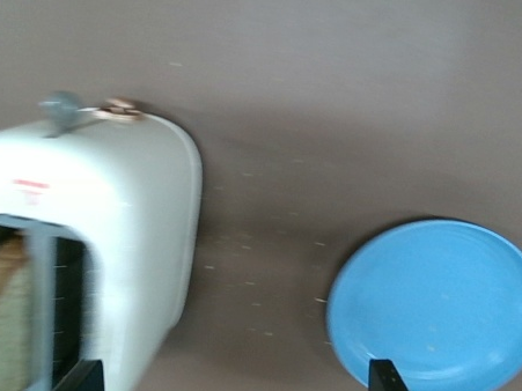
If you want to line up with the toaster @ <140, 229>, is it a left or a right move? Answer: Left.
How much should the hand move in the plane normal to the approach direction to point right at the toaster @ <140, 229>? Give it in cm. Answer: 7.2cm to the left, 3.1cm up.
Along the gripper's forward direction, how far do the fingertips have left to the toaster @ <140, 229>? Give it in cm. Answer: Roughly 13.0cm.
